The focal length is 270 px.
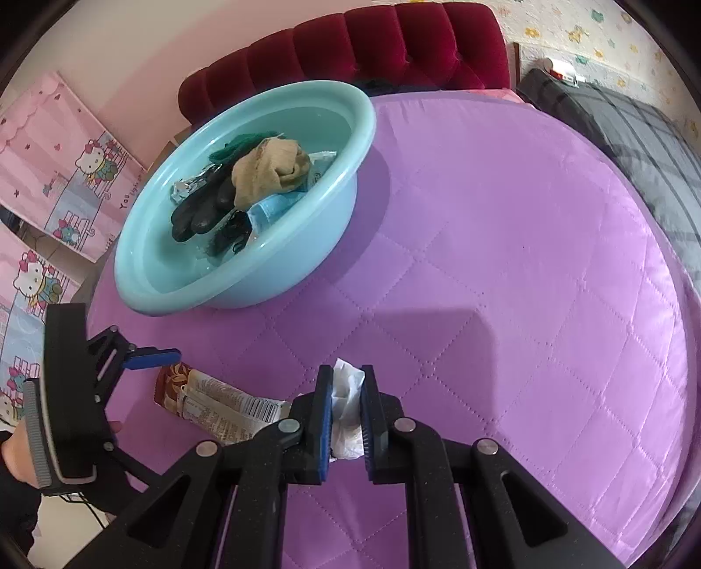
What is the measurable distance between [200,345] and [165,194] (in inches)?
7.23

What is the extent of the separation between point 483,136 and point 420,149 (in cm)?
7.6

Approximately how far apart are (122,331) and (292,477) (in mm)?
371

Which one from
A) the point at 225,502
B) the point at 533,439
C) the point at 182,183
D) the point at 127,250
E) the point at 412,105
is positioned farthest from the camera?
the point at 412,105

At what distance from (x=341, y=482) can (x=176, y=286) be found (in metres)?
0.221

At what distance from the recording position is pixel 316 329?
0.667 feet

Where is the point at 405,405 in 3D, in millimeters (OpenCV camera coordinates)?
(38, 65, 161)

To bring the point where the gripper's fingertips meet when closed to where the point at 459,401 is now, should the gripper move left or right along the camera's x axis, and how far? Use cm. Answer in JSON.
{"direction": "right", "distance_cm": 7.0}

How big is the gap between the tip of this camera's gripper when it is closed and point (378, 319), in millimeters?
69

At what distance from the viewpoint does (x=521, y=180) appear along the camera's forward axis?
0.618 ft

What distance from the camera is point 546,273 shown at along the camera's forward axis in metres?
0.156

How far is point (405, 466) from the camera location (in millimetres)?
63

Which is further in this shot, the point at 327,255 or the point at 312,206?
the point at 327,255

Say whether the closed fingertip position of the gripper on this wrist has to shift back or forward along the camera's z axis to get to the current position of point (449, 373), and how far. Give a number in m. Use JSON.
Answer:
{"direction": "forward", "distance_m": 0.029}

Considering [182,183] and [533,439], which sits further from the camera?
[182,183]

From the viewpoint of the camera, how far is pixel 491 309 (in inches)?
6.43

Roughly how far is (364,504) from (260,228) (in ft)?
0.631

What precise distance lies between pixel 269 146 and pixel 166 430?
0.919ft

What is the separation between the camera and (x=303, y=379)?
191 millimetres

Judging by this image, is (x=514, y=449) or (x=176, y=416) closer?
(x=514, y=449)

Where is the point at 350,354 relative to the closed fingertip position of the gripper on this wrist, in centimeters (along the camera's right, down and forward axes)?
(0.2, -0.1, 5.7)

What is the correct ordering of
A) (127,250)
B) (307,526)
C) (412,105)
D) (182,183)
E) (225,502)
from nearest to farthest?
1. (225,502)
2. (307,526)
3. (127,250)
4. (182,183)
5. (412,105)

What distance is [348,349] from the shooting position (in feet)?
0.619

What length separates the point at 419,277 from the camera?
19.1 cm

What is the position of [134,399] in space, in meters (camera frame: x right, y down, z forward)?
(-0.253, 0.115, 0.235)

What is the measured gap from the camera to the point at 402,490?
138 millimetres

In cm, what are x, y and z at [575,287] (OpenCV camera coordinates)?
(16.7, -1.2, 14.3)
